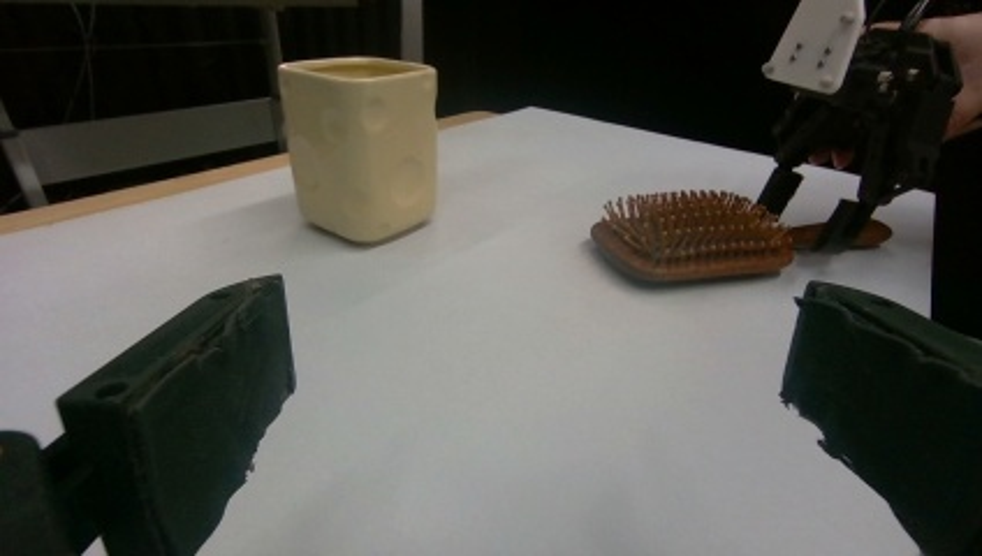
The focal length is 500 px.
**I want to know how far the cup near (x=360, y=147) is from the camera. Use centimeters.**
30.7 cm

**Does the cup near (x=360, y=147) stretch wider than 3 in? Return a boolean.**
True

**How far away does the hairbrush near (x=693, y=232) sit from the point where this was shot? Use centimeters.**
32.1 cm

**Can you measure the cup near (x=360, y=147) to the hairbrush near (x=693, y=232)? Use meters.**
0.216 m

